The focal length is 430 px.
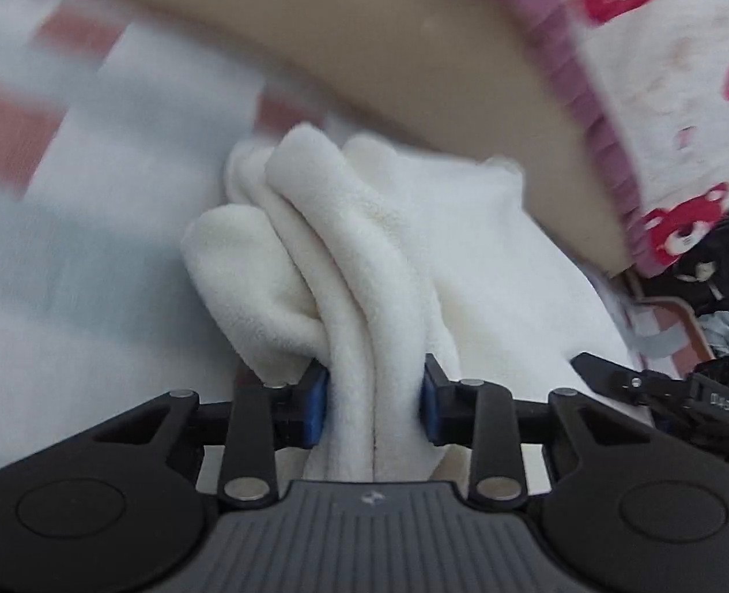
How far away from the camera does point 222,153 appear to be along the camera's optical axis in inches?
11.00

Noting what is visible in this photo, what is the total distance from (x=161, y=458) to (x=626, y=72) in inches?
20.83

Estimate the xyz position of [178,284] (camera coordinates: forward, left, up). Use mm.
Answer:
(215, 98, 6)

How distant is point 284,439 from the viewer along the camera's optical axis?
9.9 centimetres

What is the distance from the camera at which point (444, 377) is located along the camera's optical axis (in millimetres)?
115

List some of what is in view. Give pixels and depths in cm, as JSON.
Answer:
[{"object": "checked blanket", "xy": [19, 229], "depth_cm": 16.3}, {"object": "white fleece garment", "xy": [365, 276], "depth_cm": 12.4}, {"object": "beige headboard", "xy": [365, 51], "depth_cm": 36.9}, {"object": "frilled pillow", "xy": [681, 51], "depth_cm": 34.6}]

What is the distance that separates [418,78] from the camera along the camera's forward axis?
15.69 inches

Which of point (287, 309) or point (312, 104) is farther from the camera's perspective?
point (312, 104)

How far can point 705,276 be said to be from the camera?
74.2cm

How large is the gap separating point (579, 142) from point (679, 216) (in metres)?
0.306

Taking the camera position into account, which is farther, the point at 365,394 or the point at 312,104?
the point at 312,104

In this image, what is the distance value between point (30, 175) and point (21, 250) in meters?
0.048

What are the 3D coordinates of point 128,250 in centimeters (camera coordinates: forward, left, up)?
(20.3, 12.4, 2.3)

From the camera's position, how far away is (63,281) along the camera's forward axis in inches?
6.74

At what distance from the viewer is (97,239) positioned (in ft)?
0.632

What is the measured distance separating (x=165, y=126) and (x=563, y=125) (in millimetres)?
427

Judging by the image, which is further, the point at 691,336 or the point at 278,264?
the point at 691,336

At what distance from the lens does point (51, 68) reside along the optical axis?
207 mm
